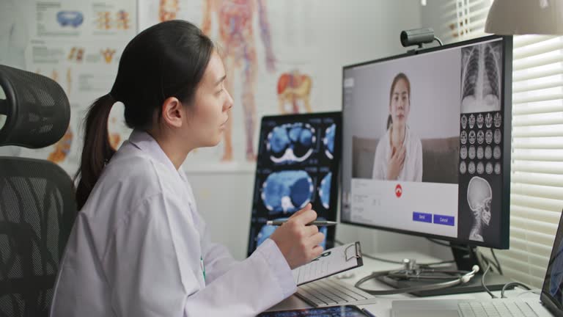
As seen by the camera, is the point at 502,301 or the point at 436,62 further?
the point at 436,62

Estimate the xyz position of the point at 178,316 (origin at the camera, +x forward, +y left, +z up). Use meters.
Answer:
(0.91, 0.17, -0.26)

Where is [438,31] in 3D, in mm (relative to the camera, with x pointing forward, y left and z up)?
(1976, -558, 453)

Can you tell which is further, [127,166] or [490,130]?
[490,130]

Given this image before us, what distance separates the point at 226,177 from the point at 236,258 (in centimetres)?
32

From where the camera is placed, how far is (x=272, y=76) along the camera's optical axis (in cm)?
213

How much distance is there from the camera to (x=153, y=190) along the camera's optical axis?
3.15 feet

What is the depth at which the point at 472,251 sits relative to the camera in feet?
4.65

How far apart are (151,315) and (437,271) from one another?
2.62ft

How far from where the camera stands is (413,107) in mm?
1410

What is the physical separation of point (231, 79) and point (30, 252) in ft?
3.89

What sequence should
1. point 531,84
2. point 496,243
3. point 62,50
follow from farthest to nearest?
point 62,50 > point 531,84 > point 496,243

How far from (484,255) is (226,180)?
3.19 feet

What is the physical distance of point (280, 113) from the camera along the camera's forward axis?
213 cm

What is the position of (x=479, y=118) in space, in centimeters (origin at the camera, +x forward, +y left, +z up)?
(124, -44, 9)

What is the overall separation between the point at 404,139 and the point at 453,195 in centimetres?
21

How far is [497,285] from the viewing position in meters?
1.30

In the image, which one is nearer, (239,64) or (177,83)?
(177,83)

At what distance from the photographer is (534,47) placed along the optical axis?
146 cm

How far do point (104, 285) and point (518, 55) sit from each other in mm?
1203

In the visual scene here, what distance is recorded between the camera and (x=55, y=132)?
1.12m

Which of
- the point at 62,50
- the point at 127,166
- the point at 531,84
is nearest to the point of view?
the point at 127,166

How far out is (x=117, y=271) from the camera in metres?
0.93
